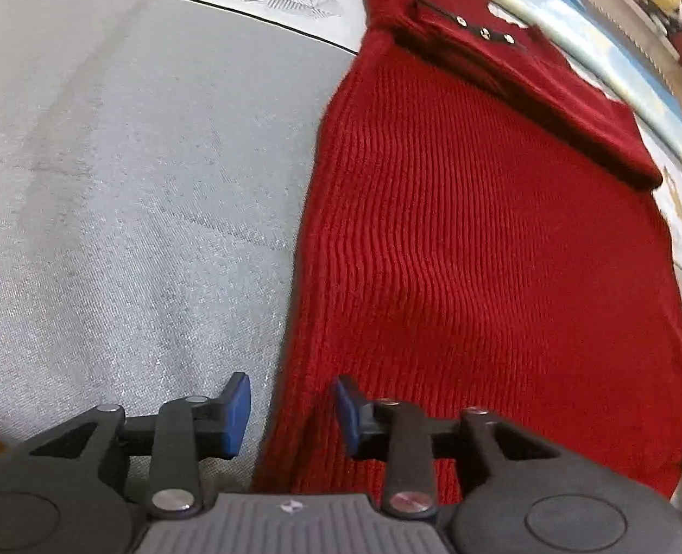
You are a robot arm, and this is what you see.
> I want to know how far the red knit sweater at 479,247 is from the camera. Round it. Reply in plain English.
10 inches.
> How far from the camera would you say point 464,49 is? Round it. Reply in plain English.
About 12 inches.
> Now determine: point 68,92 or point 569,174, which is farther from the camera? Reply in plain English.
The farther one is point 569,174.
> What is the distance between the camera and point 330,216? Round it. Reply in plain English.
Point 330,216 sits about 9 inches away.
